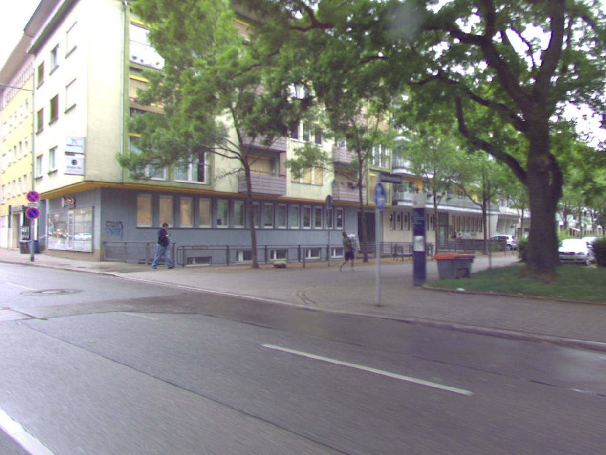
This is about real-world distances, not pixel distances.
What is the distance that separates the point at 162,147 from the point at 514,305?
12748mm

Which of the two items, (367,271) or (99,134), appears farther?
(99,134)

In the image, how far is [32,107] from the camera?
38.6 meters

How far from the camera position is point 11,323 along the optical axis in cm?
847

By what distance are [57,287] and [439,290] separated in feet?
34.6

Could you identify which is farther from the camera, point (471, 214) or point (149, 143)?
point (471, 214)

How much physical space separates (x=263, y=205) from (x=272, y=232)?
1.99 metres

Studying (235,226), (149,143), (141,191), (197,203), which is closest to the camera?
(149,143)

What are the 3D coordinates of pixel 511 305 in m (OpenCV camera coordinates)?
(4.29, 1.55, 9.78)

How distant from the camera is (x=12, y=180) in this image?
146 ft

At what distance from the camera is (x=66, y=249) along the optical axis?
97.0ft

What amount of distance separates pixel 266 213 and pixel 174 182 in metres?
8.21

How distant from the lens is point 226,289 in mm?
13826

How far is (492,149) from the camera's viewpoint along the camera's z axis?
1768cm

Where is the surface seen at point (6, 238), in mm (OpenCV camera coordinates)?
(-27050, 903, 46513)

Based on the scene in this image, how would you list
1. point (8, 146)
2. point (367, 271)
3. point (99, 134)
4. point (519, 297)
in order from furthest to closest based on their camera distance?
point (8, 146) → point (99, 134) → point (367, 271) → point (519, 297)

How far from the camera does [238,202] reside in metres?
31.5

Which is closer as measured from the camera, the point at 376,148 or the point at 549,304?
the point at 549,304

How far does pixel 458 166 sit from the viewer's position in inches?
1103

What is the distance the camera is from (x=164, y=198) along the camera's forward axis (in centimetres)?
2781

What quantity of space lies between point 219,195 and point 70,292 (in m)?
16.4

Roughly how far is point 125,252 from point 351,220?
21041 mm

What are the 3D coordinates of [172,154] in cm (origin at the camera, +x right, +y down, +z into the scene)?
(-459, -252, 1752)
